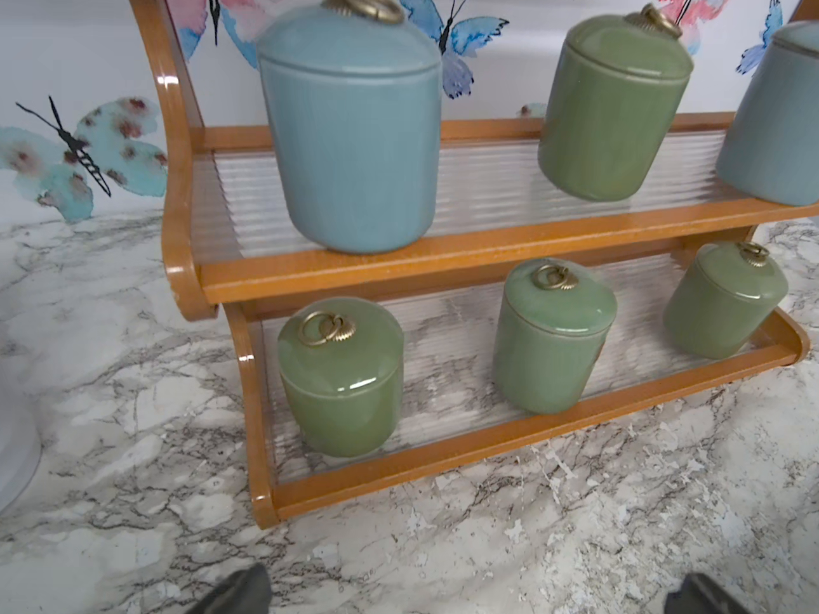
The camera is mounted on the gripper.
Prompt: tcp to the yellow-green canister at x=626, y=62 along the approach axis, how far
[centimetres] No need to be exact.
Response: 20 cm from the fingertips.

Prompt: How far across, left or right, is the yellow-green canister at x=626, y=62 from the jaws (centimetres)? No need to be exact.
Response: About 9 cm right.

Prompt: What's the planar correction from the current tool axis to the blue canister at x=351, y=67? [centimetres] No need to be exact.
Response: Move the gripper 4 cm left and 10 cm up.

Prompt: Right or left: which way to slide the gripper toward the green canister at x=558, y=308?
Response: I'd say right.

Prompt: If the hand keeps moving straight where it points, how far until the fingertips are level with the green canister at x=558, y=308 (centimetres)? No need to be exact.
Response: Still 20 cm.

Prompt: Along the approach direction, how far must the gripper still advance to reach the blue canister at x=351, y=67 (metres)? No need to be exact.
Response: 0.12 m forward.

